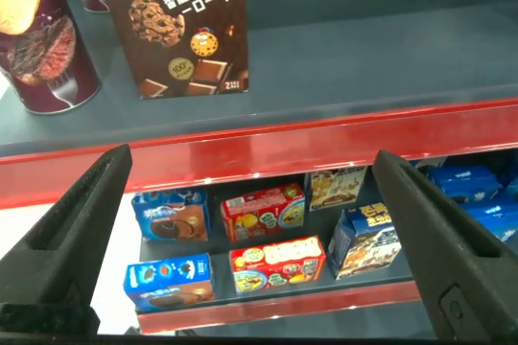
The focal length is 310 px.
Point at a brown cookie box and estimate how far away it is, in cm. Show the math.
Location: (181, 67)
Opposite edges: (124, 49), (246, 47)
Size in pixels = sqrt((246 - 124)**2 + (49 - 47)**2) = 122 px
True size ~ 8.6 cm
Distance from the camera = focal length * true size / size in pixels = 310 * 8.6 / 122 = 21.9 cm
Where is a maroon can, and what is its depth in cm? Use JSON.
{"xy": [26, 30], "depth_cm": 20.3}
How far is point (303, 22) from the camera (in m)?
0.323
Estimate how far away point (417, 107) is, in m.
0.243
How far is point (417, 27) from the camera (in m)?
0.309
